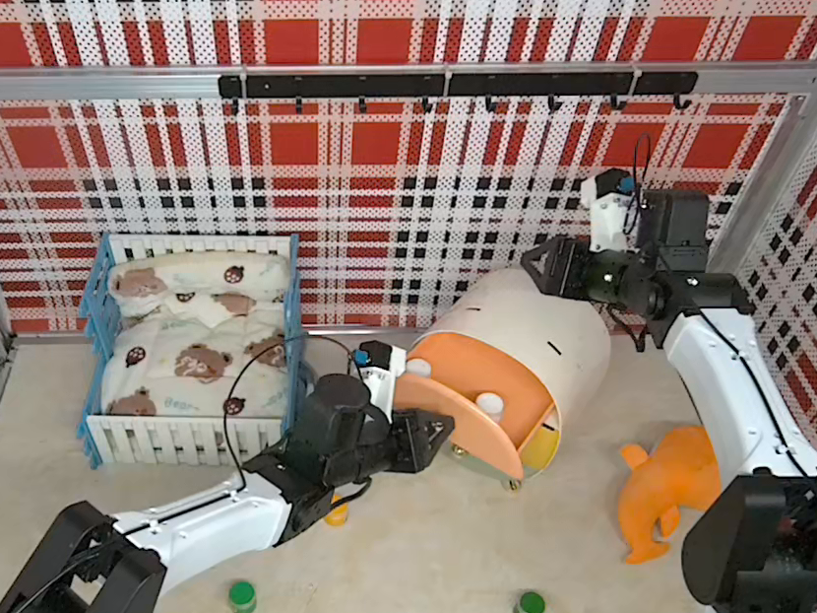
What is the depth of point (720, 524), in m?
0.563
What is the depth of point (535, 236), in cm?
114.9
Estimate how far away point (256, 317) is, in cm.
112.5
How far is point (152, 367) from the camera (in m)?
1.082
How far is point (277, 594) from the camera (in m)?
0.931
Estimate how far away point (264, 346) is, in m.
1.095
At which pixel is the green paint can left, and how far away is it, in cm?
(241, 596), 90.2 cm
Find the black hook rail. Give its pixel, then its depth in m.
(233, 89), 0.897 m
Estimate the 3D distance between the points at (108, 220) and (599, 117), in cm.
73.3
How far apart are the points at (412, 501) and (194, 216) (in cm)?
55.1
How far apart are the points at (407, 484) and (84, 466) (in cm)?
47.5
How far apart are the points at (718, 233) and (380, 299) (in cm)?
53.5
